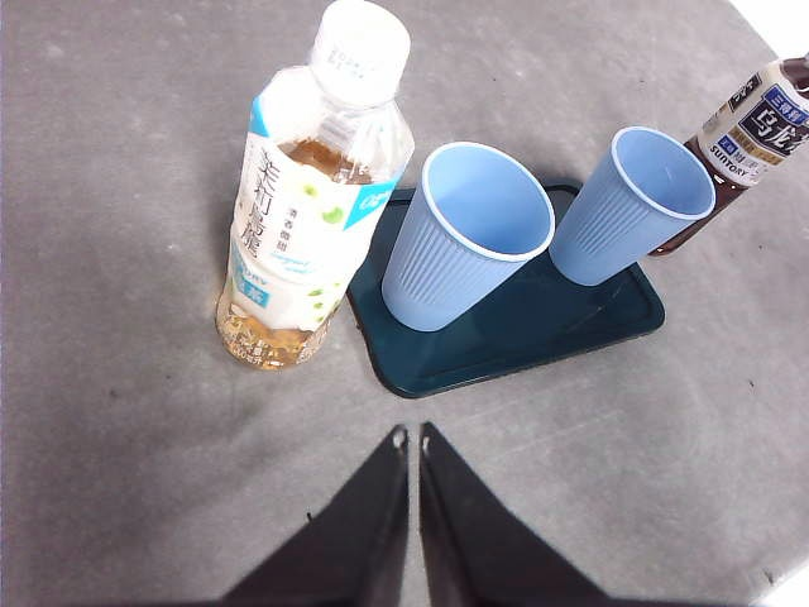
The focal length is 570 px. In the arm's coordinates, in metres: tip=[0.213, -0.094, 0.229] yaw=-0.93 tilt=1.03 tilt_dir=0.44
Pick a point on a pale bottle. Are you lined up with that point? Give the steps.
Pale bottle: at (306, 201)
Going straight down, the gripper lands at: (285, 606)
Error right in the image: about -0.029 m, after correcting for the viewing angle (in raw pixels, the point is right of the landing spot)
Error up in the image: about 0.108 m
Image right, in the arm's axes = (cos(yaw), sin(yaw)) = (cos(-0.93), sin(-0.93)) = (0.598, -0.802)
Image up, in the arm's axes = (-sin(yaw), cos(yaw)) = (0.802, 0.598)
Move = error right * image right + error up * image up = -0.029 * (0.598, -0.802) + 0.108 * (0.802, 0.598) = (0.069, 0.088) m
Target = tip + move = (0.213, -0.094) + (0.069, 0.088) = (0.282, -0.006) m
Distance to move = sqrt(0.069^2 + 0.088^2) = 0.112 m
Lined up (within 0.02 m)? 0.112 >= 0.02, so no
